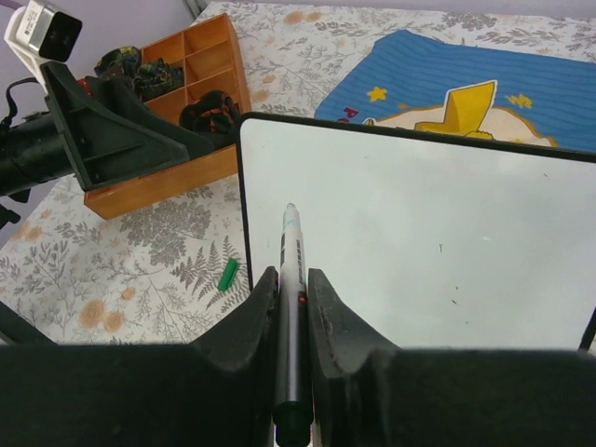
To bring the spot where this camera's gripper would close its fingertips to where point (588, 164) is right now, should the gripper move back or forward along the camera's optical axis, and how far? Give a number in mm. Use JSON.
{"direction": "forward", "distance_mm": 82}

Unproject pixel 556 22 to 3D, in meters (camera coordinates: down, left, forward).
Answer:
(-0.279, -0.360, 0.557)

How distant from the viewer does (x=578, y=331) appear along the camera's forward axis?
0.275 m

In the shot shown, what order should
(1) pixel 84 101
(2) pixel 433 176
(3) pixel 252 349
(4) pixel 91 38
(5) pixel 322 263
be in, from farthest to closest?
(4) pixel 91 38 → (5) pixel 322 263 → (1) pixel 84 101 → (2) pixel 433 176 → (3) pixel 252 349

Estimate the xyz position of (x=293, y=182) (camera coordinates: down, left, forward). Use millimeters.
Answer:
(-35, 4, 350)

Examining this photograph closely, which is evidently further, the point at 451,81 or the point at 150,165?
the point at 451,81

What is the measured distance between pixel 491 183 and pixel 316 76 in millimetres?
443

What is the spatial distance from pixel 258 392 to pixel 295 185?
0.951ft

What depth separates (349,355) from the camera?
7.2 cm

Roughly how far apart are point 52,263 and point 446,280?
56.5 cm

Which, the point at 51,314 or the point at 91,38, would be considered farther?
the point at 91,38

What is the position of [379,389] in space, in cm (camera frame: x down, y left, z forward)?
(1.6, -0.8, 3.8)

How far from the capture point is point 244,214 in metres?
0.397

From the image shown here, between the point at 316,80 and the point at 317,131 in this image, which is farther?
the point at 316,80

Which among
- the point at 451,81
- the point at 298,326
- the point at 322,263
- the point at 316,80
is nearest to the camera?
the point at 298,326

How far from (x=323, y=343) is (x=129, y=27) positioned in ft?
2.906

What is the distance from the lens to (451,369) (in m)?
0.033

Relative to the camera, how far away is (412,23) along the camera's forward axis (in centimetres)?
64.3

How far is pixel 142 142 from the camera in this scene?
0.325m

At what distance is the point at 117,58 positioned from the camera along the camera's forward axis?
73.4 cm

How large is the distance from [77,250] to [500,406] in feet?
2.186

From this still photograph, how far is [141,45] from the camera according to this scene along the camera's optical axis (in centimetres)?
81.9

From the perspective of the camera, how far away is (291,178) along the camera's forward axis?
35.0 centimetres

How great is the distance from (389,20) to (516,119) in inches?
11.76

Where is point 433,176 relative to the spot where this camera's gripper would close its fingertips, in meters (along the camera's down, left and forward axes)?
(-0.053, -0.096, 0.135)

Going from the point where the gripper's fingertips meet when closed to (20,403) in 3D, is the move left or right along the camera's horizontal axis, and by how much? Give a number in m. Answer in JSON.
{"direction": "left", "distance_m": 0.021}

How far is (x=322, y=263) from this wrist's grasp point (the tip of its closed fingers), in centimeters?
22.7
